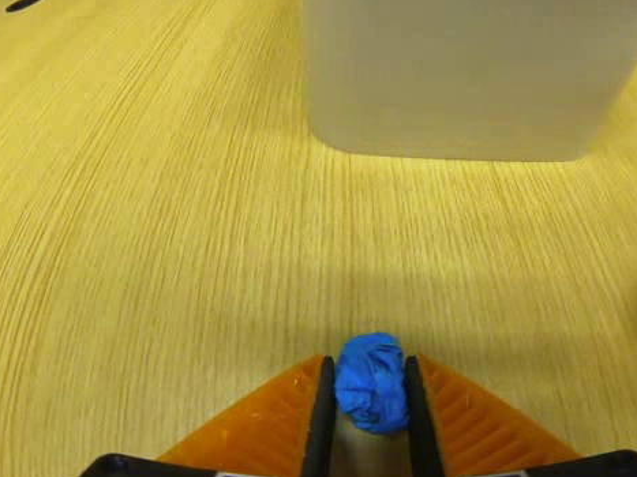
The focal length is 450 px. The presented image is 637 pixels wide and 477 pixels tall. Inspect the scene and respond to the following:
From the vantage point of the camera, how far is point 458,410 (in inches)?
4.34

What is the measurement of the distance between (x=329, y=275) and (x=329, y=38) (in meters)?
0.11

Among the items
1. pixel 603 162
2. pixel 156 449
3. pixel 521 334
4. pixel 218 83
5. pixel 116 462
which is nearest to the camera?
pixel 116 462

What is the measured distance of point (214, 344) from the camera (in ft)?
0.52

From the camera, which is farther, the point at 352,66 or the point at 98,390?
the point at 352,66

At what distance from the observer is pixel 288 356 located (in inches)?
6.16

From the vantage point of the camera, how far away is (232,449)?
9.7 cm

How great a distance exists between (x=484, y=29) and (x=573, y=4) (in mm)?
40

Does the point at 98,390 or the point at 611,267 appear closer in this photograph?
the point at 98,390

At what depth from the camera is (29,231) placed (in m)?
0.18

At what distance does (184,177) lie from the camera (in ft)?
0.68

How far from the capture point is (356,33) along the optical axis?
0.499 feet

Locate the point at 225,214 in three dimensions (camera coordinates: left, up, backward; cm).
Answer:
(4.3, 1.2, -19.5)

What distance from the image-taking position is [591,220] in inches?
7.32

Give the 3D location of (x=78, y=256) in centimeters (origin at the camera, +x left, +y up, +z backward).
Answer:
(11.2, -1.3, -17.9)

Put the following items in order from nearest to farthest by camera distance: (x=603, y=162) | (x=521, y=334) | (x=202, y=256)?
(x=521, y=334) → (x=202, y=256) → (x=603, y=162)

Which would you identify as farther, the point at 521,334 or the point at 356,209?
the point at 356,209

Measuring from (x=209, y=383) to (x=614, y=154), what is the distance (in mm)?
254

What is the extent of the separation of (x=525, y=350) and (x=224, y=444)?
0.388 ft

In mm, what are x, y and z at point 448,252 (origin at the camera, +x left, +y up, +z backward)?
(-56, -8, -181)

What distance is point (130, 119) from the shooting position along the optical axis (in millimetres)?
235

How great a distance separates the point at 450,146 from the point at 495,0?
0.296 ft

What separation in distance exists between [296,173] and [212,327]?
94 mm
